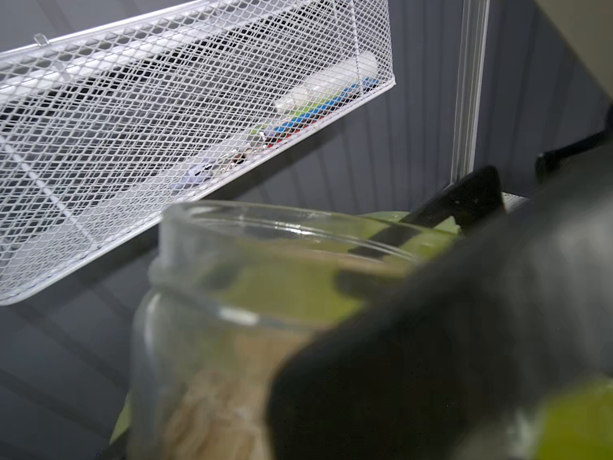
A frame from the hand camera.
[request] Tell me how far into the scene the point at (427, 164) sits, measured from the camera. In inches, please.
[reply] About 25.5 inches from the camera.
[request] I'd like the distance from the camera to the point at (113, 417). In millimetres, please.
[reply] 379 millimetres.
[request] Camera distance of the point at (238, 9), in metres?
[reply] 0.275 metres, roughly.
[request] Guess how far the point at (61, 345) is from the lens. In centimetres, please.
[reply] The point at (61, 345) sits about 31.2 centimetres away.
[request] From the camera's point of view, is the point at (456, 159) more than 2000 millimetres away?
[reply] No
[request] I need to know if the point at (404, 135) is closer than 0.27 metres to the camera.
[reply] No
